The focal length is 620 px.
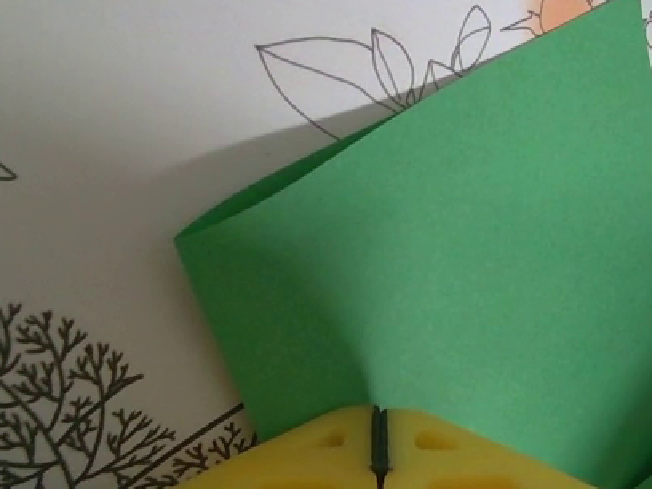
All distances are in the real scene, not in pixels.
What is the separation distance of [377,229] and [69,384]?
44 mm

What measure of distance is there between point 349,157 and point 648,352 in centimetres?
8.6

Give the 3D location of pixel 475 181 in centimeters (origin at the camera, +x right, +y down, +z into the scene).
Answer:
(2.4, -1.0, 9.8)

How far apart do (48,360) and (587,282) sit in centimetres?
9.1

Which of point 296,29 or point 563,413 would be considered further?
point 563,413

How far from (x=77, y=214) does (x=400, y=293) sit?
46 mm

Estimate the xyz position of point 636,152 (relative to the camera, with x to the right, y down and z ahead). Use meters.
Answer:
(0.061, -0.018, 0.118)

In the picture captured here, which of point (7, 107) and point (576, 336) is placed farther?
point (576, 336)

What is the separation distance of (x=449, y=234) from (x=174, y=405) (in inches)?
1.85

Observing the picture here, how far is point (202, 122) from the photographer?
0.08 meters

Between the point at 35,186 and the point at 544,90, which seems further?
the point at 544,90

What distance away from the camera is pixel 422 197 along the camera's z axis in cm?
9.3

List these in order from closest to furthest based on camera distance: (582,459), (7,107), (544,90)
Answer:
(7,107) < (544,90) < (582,459)

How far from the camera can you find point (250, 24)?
0.08 metres

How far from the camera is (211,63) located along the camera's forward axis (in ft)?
0.25

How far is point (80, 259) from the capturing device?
0.07 m

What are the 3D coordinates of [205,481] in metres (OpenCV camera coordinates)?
(-0.014, 0.027, 0.073)

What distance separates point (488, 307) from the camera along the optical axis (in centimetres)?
10.4

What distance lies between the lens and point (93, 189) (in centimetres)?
7.2

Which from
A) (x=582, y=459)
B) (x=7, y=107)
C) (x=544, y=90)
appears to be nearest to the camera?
(x=7, y=107)

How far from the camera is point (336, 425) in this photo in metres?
0.09

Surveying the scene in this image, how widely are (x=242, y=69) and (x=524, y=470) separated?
0.06 metres

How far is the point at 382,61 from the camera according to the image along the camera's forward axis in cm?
8.7
